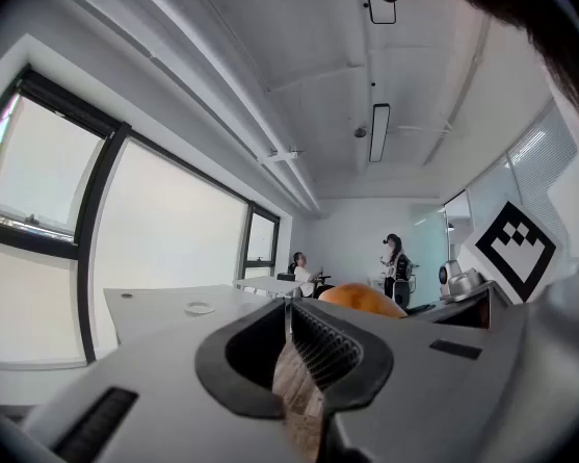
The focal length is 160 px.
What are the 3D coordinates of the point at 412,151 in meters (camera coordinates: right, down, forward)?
(2.529, -1.597, 2.489)

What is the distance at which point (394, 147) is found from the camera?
251.6cm

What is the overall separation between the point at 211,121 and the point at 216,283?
160.3 cm

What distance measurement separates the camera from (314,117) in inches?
84.44

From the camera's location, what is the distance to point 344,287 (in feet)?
0.46

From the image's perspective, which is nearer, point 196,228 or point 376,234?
point 196,228

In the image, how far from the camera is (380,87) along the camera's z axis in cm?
146.3

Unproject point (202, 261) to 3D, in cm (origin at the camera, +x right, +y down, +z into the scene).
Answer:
(-87.9, 31.5, 146.3)

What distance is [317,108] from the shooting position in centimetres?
197.6

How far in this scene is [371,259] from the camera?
2.98 metres

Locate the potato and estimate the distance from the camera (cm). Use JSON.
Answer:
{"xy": [363, 300], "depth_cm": 12.4}

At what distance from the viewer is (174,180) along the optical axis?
3.709ft

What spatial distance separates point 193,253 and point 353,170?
3662 millimetres

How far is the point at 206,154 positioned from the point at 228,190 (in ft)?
2.11

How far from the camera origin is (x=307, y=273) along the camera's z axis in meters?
2.46

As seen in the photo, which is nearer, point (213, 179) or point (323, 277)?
point (213, 179)

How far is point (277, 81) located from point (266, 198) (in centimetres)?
156.4
